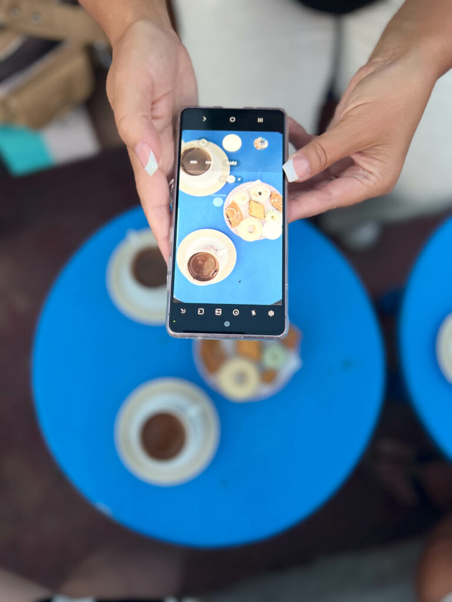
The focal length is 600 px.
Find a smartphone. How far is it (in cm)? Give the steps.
Pixel: (229, 226)
Opposite edges: (226, 337), (233, 110)
Span in pixels = sqrt((233 - 226)^2 + (337 - 110)^2) = 227 px
Physical span ≈ 16.0 cm
Depth = focal length * physical span / span in pixels = 600 * 16.0 / 227 = 42.3 cm
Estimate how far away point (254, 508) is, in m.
0.50
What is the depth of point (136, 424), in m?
0.49
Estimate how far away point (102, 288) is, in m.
0.54
